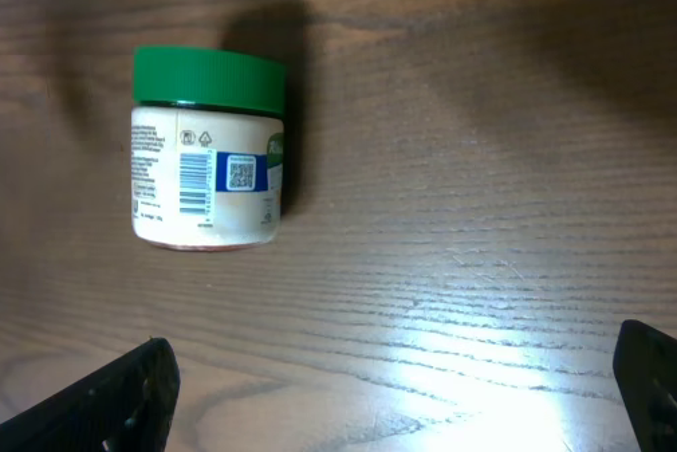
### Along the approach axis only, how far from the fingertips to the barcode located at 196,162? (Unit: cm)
9.6 cm.

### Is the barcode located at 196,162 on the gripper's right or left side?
Left.

